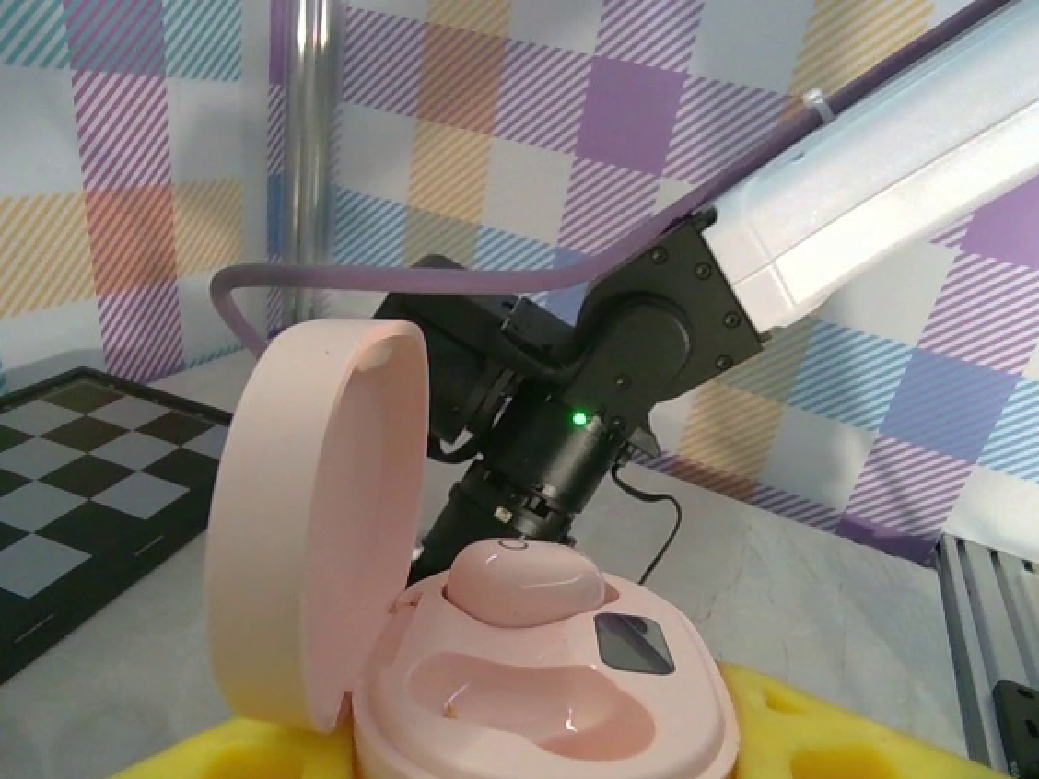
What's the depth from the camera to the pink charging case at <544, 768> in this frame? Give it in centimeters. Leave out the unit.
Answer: 5.8
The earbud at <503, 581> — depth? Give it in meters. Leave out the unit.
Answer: 0.086
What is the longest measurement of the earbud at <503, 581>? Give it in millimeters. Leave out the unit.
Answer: 20
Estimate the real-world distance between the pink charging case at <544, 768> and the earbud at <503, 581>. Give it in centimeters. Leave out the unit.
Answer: 3.0
